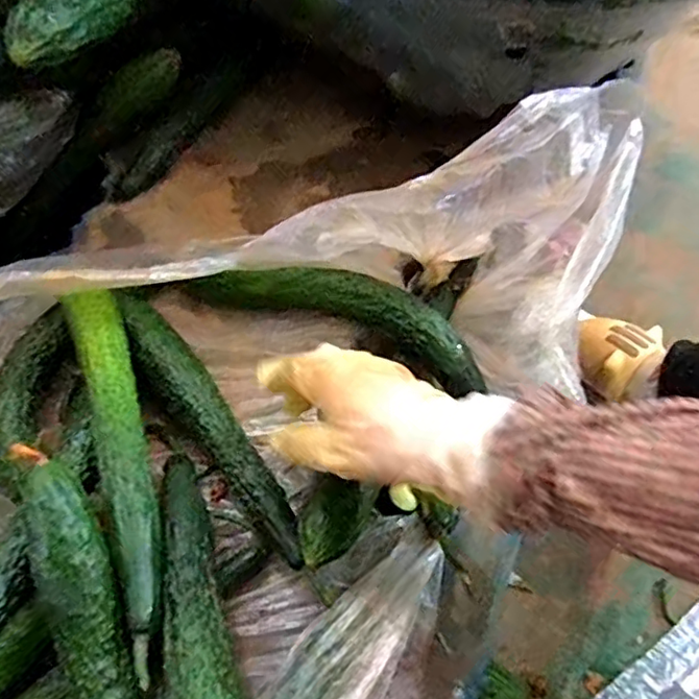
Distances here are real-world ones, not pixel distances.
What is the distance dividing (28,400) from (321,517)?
0.755ft

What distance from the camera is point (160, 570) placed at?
35.7 cm

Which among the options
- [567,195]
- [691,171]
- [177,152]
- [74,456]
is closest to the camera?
[74,456]

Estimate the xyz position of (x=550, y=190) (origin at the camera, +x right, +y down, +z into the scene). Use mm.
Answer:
(136, -108, 432)

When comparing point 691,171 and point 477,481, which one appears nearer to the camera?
point 477,481

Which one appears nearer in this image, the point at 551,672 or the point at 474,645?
the point at 474,645

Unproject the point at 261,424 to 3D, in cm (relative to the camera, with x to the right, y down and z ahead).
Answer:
(-6.4, 5.4, 46.4)

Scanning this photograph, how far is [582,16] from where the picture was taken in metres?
0.471

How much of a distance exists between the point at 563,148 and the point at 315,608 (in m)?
0.338

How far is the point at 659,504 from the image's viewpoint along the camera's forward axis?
0.926ft

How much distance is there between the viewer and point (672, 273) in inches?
27.89

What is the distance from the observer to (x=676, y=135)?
31.58 inches

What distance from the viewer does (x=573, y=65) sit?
0.504 meters

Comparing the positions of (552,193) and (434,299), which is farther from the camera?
(434,299)

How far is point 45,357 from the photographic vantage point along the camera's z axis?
466 millimetres

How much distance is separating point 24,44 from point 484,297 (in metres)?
0.360

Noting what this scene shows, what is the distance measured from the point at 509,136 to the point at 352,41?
17.5 cm

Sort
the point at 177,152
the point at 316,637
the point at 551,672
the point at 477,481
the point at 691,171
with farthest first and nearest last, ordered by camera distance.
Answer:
the point at 691,171 → the point at 177,152 → the point at 551,672 → the point at 316,637 → the point at 477,481

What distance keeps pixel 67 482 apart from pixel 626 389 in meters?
0.451

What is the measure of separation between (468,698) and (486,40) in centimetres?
46.3

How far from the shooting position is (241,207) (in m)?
0.575

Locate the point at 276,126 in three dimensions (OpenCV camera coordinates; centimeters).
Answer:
(-6.7, -20.5, 58.6)

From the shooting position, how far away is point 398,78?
1.781 feet
